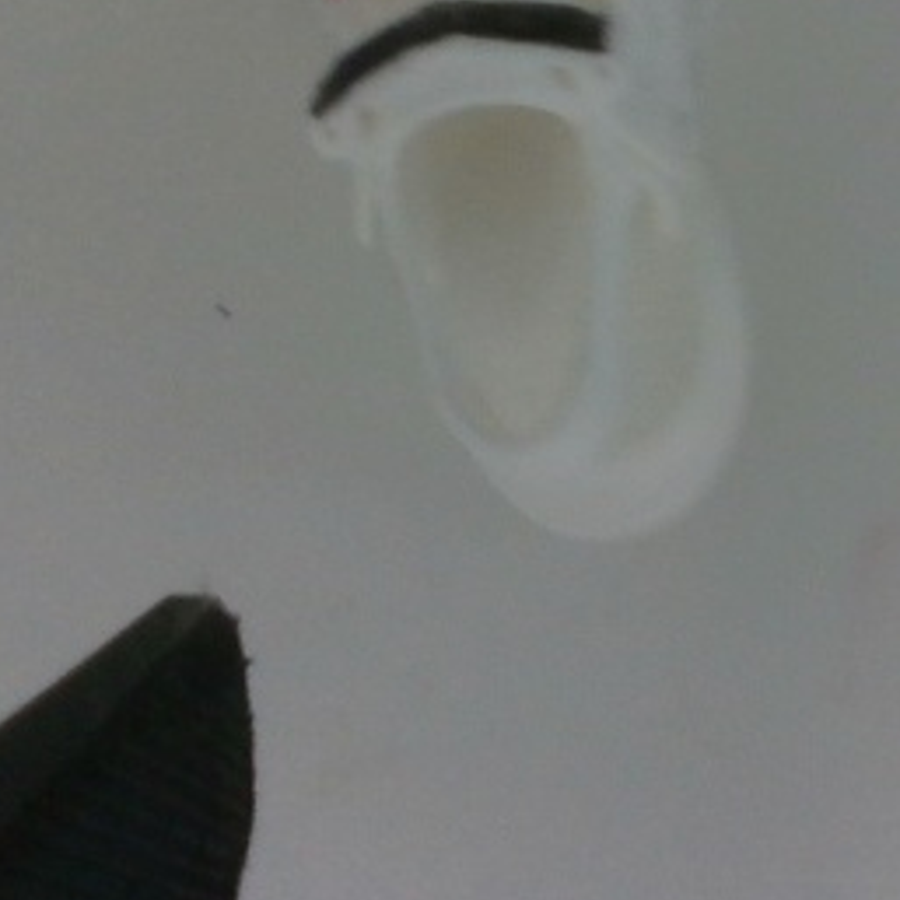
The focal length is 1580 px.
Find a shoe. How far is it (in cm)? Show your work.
Position in the image: (520, 85)
Endpoints: (309, 122), (692, 84)
Span in the image = √((692 − 309)² + (122 − 84)²) = 385 px
Actual span ≈ 5.3 cm
Distance = focal length × actual span / span in the image = 1580 × 5.3 / 385 = 21.8 cm
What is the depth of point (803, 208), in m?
0.251
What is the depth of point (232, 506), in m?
0.273
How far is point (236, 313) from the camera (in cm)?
27.3
